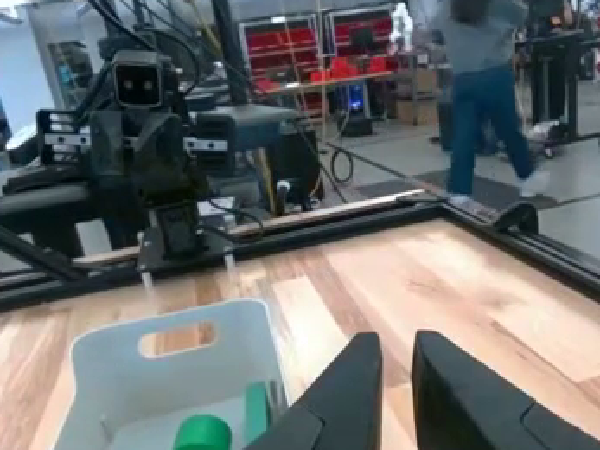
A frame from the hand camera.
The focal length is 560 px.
**Question:** Quick one: depth of the surface at x=350, y=411? Write numbers in words.
**Answer:** seven centimetres

**Question:** Who's farther from the camera here, the surface at x=512, y=438 or the surface at x=580, y=265?
**Answer:** the surface at x=580, y=265

**Question:** Estimate the real-world distance between the surface at x=512, y=438 and the surface at x=370, y=386. Write numbers in words.
**Answer:** two centimetres

**Question:** How far does the camera sit from the surface at x=370, y=386? Write numbers in words.
**Answer:** eight centimetres

**Question:** how much behind the surface at x=90, y=348 is the surface at x=153, y=154
Write numbers in words.
**Answer:** thirteen centimetres

